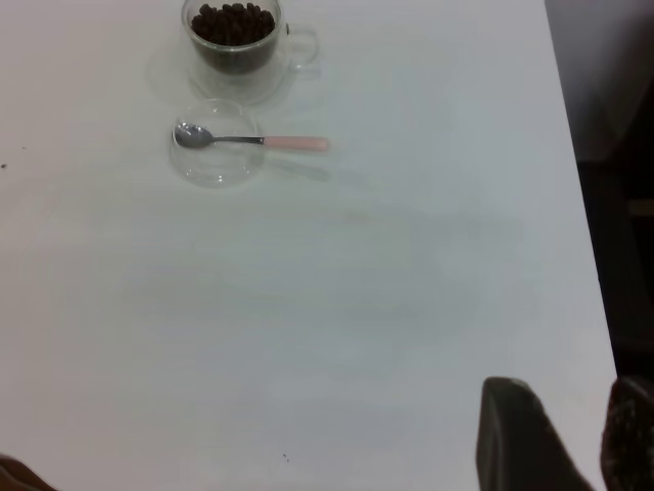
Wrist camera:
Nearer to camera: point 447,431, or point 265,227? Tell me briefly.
The nearer one is point 447,431.
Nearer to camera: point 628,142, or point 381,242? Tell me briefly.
The nearer one is point 381,242.
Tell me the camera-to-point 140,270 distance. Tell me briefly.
Somewhere near 19.5 in.
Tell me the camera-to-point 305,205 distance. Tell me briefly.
Its depth is about 20.9 in.
